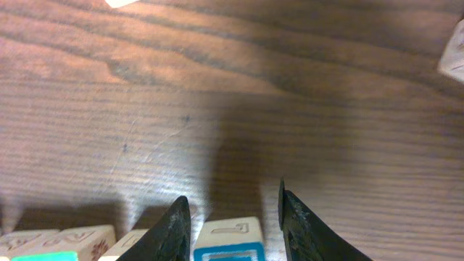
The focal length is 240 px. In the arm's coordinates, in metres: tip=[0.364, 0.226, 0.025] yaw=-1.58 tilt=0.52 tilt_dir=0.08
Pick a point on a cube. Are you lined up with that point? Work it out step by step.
Cube: pixel (452, 61)
Where the gripper would land: (232, 199)
Error right in the image ≈ 0.110 m
Error up in the image ≈ 0.071 m
Image right, in the arm's axes = (cos(yaw), sin(yaw)) = (cos(-1.58), sin(-1.58)) = (-0.009, -1.000)
Image up, in the arm's axes = (-sin(yaw), cos(yaw)) = (1.000, -0.009)
Move = error right · image right + error up · image up = 0.110 · (-0.009, -1.000) + 0.071 · (1.000, -0.009) = (0.070, -0.111) m
New position = tip + move = (0.364, 0.226) + (0.070, -0.111) = (0.434, 0.115) m
Distance to move = √(0.070² + (-0.111)²) = 0.131 m
Lined up (within 0.02 m)? 0.131 ≥ 0.02, so no
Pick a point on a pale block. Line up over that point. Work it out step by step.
Pale block: pixel (18, 241)
Where the gripper would land: (232, 199)
Error right in the image ≈ -0.108 m
Error up in the image ≈ -0.020 m
Image right, in the arm's axes = (cos(yaw), sin(yaw)) = (cos(-1.58), sin(-1.58)) = (-0.009, -1.000)
Image up, in the arm's axes = (-sin(yaw), cos(yaw)) = (1.000, -0.009)
Move = error right · image right + error up · image up = -0.108 · (-0.009, -1.000) + (-0.020) · (1.000, -0.009) = (-0.019, 0.108) m
New position = tip + move = (0.364, 0.226) + (-0.019, 0.108) = (0.345, 0.334) m
Distance to move = √((-0.019)² + 0.108²) = 0.110 m
Lined up before moving (within 0.02 m)? 0.110 ≥ 0.02, so no
